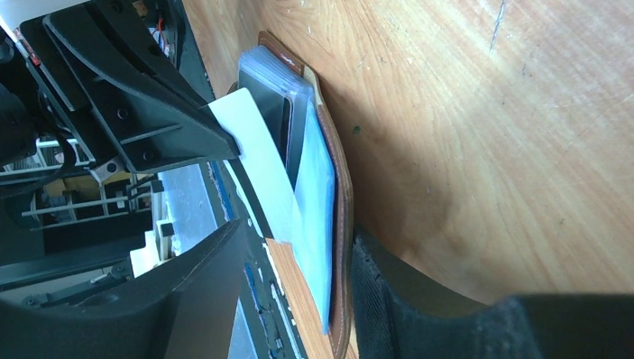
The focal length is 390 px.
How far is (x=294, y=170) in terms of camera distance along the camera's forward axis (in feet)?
0.63

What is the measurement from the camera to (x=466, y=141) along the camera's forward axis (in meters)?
0.12

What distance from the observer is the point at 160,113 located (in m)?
0.22

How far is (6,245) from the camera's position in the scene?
4465 mm

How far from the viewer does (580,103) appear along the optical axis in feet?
0.28

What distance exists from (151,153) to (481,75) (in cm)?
20.1

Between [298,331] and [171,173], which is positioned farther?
[171,173]

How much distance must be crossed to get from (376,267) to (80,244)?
564.4 cm

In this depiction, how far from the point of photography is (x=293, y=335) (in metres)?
0.28

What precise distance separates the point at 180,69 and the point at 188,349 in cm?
44.7

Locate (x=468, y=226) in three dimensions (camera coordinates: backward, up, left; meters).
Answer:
(-0.120, -0.015, -0.046)

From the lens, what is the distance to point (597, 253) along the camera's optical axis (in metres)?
0.09

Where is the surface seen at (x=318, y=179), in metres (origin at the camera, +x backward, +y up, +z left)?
(-0.160, 0.000, -0.001)

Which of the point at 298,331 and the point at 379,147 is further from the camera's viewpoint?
the point at 298,331

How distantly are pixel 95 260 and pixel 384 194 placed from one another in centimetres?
475.2

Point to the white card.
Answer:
(259,157)

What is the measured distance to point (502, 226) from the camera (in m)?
0.11

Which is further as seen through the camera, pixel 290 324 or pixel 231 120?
pixel 290 324
